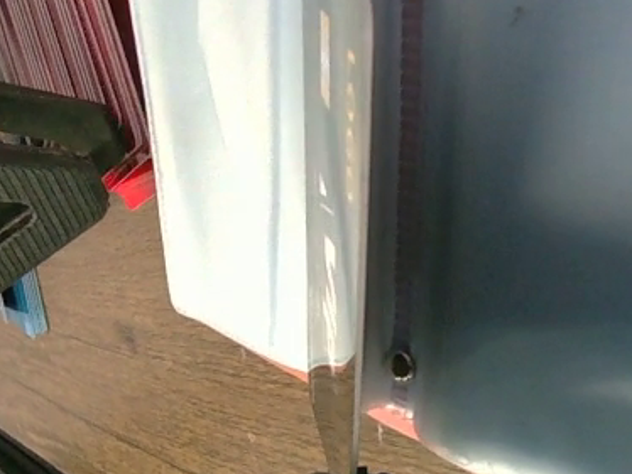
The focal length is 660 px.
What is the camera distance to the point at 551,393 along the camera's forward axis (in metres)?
0.09

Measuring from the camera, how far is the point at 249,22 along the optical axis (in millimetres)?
112

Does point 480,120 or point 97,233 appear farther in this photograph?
point 97,233

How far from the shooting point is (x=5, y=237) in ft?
0.49

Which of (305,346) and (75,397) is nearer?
(305,346)

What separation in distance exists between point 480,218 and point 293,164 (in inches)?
1.36

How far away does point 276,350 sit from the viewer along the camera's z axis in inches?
5.08

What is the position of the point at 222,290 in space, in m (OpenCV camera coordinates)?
(-0.020, 0.012, 0.140)

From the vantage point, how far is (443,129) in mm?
96

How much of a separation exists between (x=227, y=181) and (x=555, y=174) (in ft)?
0.21

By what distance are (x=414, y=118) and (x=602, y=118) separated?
0.03m

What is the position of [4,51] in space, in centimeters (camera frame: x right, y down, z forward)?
(-9.6, -5.7, 20.9)

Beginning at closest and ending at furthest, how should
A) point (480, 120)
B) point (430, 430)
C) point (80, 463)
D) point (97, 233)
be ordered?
point (480, 120), point (430, 430), point (97, 233), point (80, 463)

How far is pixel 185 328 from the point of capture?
19.5 cm

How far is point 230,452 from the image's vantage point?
192 millimetres

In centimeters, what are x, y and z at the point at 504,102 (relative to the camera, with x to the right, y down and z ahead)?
(2.5, -1.8, 8.7)

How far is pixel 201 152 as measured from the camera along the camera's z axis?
0.13m

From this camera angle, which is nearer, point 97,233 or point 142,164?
point 142,164

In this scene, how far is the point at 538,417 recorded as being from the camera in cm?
9.4

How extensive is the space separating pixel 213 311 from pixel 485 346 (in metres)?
0.07

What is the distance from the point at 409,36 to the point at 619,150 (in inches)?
1.44

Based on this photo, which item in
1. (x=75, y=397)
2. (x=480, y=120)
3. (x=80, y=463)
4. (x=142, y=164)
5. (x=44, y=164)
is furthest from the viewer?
(x=80, y=463)
